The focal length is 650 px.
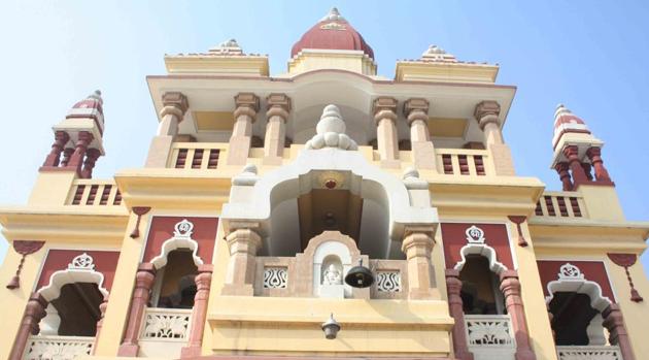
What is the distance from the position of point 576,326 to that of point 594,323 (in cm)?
120

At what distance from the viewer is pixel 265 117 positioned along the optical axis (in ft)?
43.1

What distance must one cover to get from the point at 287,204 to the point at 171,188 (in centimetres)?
222

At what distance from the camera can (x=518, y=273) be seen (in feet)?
32.4

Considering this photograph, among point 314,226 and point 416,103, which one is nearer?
point 314,226

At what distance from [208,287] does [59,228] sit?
10.3 feet

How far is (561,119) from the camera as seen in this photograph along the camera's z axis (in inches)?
537

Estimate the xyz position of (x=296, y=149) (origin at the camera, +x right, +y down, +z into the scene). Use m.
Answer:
(-0.51, -0.55, 11.59)

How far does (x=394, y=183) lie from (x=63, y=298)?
7.01 metres

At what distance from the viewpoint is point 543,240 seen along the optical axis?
36.4ft

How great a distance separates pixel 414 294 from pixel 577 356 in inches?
143

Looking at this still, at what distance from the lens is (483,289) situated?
11.3 meters

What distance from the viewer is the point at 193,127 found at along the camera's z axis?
13.9 meters

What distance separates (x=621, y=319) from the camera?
10.2 metres

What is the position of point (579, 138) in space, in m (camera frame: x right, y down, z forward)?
(5.12, -0.83, 13.00)

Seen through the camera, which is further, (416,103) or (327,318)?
(416,103)

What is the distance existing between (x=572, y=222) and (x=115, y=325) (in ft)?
24.9

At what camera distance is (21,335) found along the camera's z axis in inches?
382

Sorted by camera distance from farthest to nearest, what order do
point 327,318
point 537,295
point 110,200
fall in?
point 110,200
point 537,295
point 327,318

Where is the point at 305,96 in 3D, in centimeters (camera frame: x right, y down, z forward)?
(-38, -167, 1294)

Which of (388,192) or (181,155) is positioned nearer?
(388,192)

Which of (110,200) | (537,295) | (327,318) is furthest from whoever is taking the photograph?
(110,200)

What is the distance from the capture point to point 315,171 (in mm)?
9188
